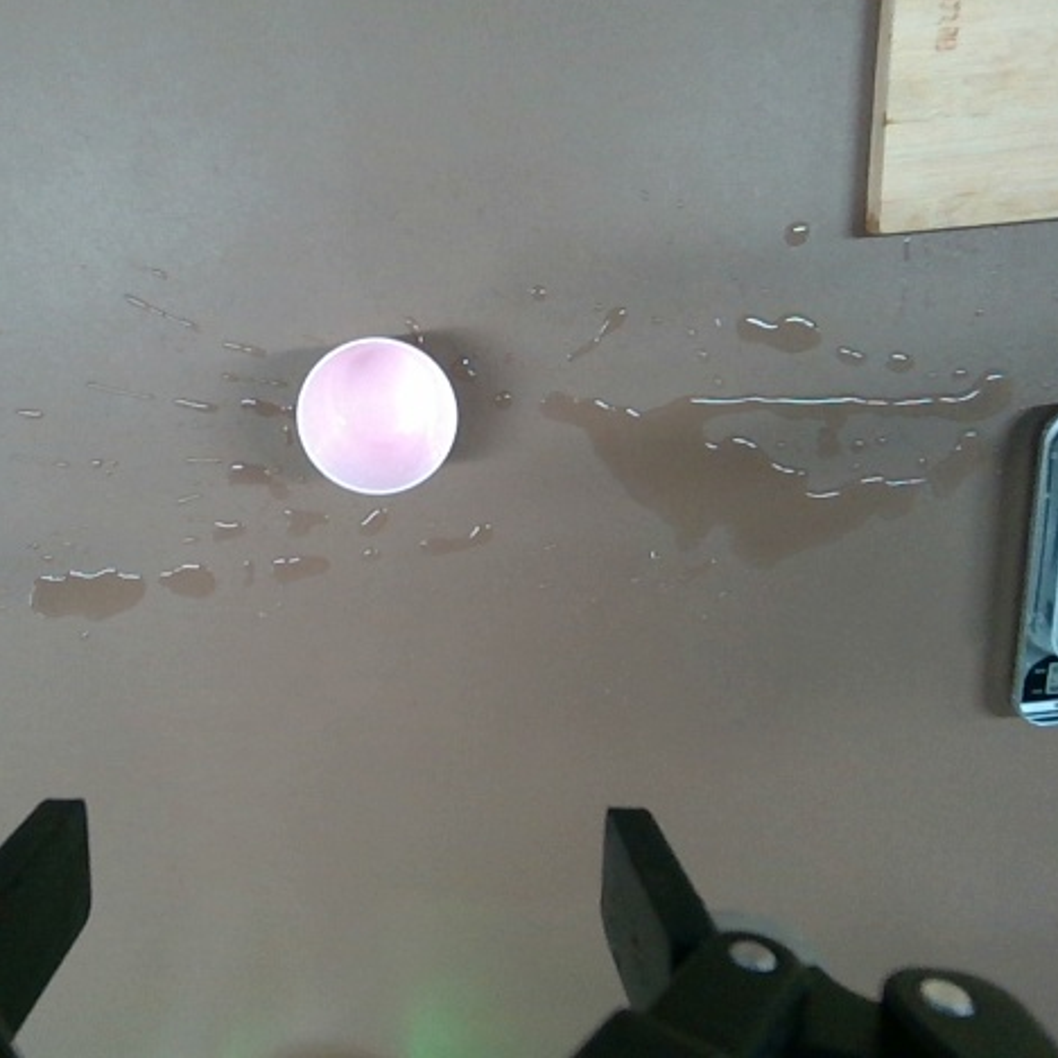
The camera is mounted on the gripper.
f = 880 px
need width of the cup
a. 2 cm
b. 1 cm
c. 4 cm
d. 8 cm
d. 8 cm

